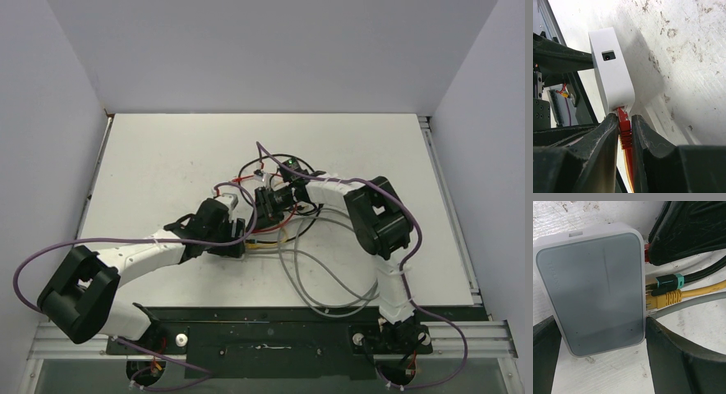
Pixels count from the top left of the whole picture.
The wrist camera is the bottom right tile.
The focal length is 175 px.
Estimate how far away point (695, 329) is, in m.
0.205
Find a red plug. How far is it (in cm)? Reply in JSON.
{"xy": [646, 254], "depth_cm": 11.9}
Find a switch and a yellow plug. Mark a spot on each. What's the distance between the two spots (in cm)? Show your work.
Switch: at (593, 289), depth ≈ 11.9 cm
Yellow plug: at (666, 298), depth ≈ 14.4 cm
Offset in the image plane ≈ 5.8 cm
Depth offset = 14.4 - 11.9 = 2.5 cm
Straight-line distance = sqrt(offset in the image plane^2 + depth offset^2) = sqrt(5.8^2 + 2.5^2) = 6.3 cm
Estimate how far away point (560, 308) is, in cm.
12.3
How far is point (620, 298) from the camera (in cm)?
12.6
